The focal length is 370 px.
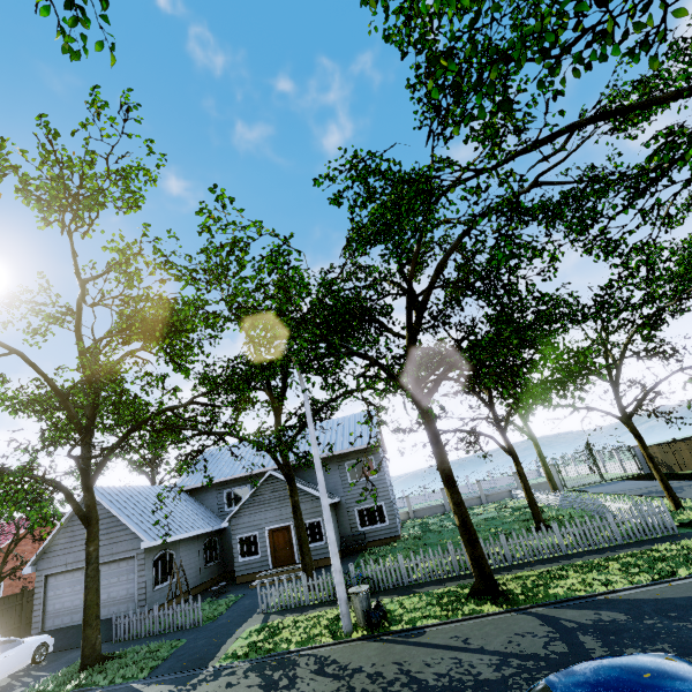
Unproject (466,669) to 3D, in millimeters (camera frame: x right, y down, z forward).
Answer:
(2484, 6718, 7581)

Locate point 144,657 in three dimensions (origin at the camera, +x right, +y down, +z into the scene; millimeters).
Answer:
(-6844, 10599, 12120)

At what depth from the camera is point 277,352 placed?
49.0 ft

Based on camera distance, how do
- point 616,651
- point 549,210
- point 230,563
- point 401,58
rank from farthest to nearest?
1. point 230,563
2. point 549,210
3. point 401,58
4. point 616,651

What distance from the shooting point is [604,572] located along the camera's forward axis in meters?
11.2

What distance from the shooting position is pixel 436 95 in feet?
9.27

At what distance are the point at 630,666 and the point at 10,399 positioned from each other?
20.8 m

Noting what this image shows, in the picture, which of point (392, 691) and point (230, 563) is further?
point (230, 563)

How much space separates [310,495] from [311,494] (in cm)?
10

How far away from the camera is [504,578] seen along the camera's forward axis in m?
12.4

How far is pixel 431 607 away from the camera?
1141 cm

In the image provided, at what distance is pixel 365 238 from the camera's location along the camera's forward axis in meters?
8.89

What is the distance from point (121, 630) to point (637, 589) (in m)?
18.7

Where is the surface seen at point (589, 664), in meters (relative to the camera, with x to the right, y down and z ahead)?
(2.84, 3.73, 4.31)

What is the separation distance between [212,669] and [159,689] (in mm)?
1385

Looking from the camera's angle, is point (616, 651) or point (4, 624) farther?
point (4, 624)

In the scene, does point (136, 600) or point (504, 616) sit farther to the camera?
point (136, 600)

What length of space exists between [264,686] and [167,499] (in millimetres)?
17525

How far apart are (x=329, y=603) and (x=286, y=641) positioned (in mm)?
3206

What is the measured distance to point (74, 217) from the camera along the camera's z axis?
1094 centimetres

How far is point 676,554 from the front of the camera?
1124cm

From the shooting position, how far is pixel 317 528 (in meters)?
21.6

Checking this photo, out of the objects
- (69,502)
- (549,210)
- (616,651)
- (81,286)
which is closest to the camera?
(616,651)
